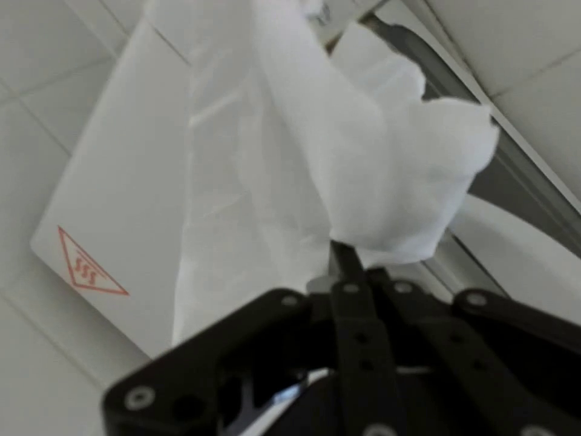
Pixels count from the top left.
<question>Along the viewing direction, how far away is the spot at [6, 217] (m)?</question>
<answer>The z-distance from the camera to the spot at [6, 217] is 0.302 metres.</answer>
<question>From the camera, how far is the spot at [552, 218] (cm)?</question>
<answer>The spot at [552, 218] is at a depth of 28.9 centimetres.</answer>
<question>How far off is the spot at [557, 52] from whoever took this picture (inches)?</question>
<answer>From where the picture was taken, the spot at [557, 52] is about 11.2 inches away.</answer>
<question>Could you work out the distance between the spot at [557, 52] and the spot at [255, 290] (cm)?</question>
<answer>The Euclidean distance from the spot at [557, 52] to the spot at [255, 290] measures 24.7 centimetres.</answer>
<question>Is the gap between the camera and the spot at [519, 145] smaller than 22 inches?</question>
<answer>yes</answer>
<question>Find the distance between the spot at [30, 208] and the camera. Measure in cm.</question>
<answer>Seen from the camera, the spot at [30, 208] lies at a depth of 31.5 centimetres.</answer>
